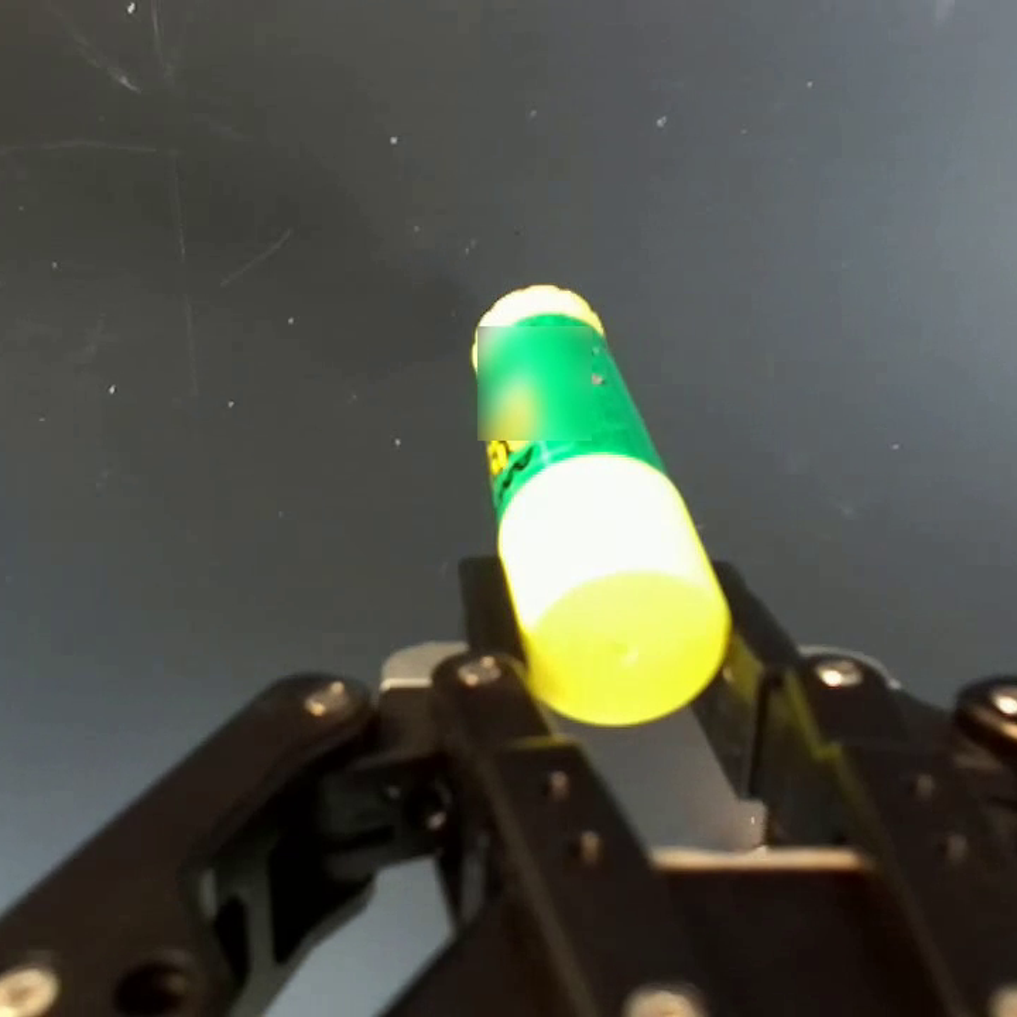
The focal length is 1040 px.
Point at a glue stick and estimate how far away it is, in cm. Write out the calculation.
Pixel: (603, 516)
Edge pixels: (496, 528), (674, 483)
Size in the image = √((674 − 496)² + (528 − 483)²) = 184 px
True size ≈ 2.9 cm
Distance from the camera = focal length × true size / size in the image = 1040 × 2.9 / 184 = 16.4 cm
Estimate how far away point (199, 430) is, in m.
0.311
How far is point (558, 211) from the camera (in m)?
0.280
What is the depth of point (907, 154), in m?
0.276
